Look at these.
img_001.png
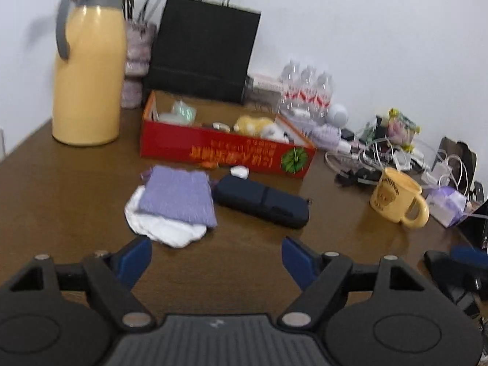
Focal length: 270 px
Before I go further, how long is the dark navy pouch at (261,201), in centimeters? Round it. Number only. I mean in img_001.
14
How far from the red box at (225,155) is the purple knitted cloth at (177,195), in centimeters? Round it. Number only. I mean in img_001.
15
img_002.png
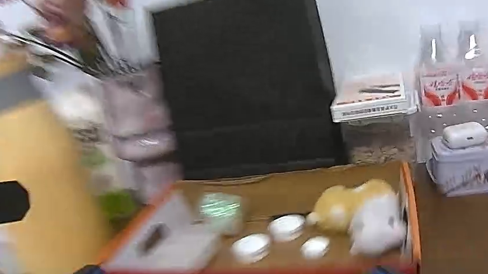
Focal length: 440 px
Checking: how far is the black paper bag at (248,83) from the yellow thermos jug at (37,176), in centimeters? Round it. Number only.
31
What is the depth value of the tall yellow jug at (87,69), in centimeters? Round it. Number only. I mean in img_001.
39
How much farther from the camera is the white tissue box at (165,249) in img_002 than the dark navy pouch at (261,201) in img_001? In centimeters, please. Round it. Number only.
16
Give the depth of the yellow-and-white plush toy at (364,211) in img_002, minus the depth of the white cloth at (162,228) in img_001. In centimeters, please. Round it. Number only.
17
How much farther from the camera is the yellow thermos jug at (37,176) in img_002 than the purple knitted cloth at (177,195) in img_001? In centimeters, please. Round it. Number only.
11
